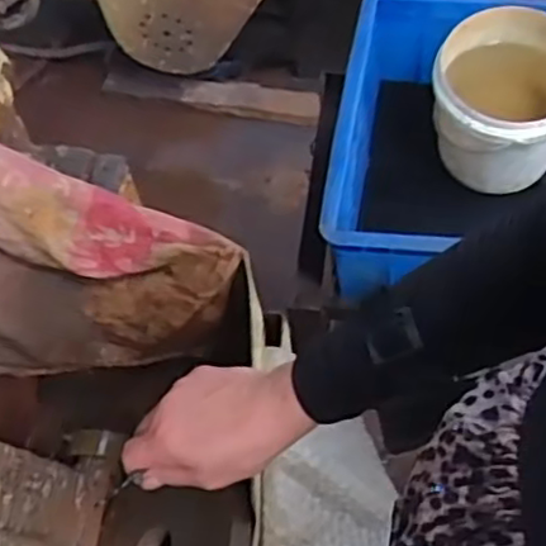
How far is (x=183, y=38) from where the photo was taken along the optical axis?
5.323ft

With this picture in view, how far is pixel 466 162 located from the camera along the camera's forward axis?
2.858ft

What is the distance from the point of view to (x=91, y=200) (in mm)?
636

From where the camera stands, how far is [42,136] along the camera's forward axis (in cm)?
183.1

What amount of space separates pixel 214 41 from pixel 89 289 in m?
1.06

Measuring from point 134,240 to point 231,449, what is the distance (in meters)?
0.21

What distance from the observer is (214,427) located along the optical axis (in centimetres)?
52.7

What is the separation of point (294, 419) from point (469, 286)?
0.470 ft

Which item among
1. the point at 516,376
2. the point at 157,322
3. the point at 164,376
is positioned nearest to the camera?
the point at 516,376

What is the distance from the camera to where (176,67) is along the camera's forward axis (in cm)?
171.6

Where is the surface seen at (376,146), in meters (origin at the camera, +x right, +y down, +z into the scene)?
(0.136, -0.167, 1.031)

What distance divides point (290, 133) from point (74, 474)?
49.89 inches

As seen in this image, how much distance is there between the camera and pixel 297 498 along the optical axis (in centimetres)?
66.9

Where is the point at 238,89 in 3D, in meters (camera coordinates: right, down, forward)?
(-0.080, -0.429, 1.848)

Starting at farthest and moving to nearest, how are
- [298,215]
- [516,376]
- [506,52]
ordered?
[298,215] → [506,52] → [516,376]

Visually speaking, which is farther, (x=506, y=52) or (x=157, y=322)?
(x=506, y=52)

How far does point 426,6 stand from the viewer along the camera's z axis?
0.92 meters

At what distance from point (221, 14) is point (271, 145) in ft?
1.21

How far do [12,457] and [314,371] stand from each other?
0.905ft

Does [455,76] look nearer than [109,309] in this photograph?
No

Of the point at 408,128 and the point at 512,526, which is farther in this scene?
the point at 408,128

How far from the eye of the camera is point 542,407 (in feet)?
1.10

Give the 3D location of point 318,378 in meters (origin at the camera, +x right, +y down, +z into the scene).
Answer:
(0.030, 0.069, 0.521)
